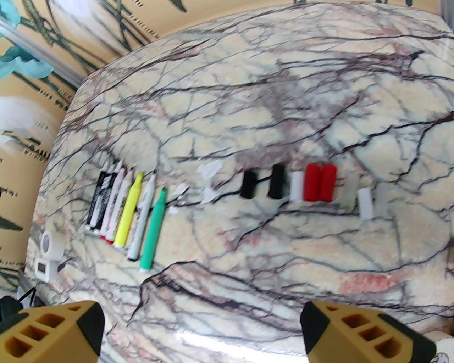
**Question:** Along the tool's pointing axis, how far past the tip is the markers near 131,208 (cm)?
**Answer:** 23.5

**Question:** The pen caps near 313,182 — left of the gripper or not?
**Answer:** no

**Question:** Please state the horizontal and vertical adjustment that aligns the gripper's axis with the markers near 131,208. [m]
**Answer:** 0.112 left, 0.109 down

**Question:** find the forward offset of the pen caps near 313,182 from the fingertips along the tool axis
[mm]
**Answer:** 146

